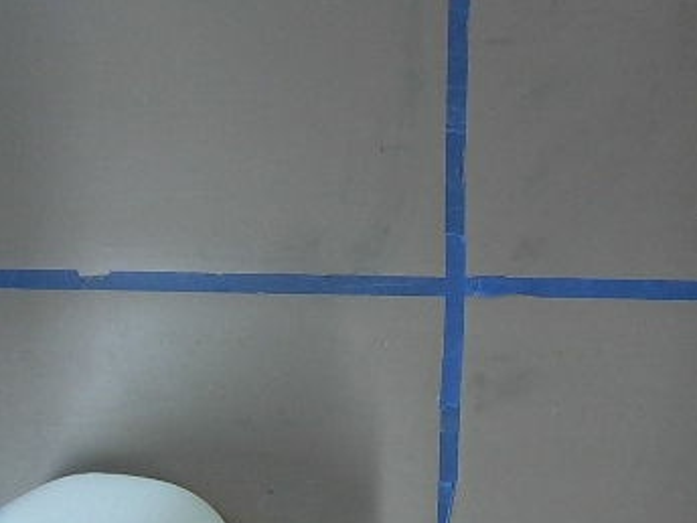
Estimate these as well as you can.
estimated depth of pixel (351, 497) (inches): 19.0
pixel (499, 457) / pixel (440, 485) distance (inches): 1.3
range pixel (550, 138) to pixel (452, 163) (inches): 1.9
real distance pixel (499, 418) to pixel (351, 497) (inches): 3.4
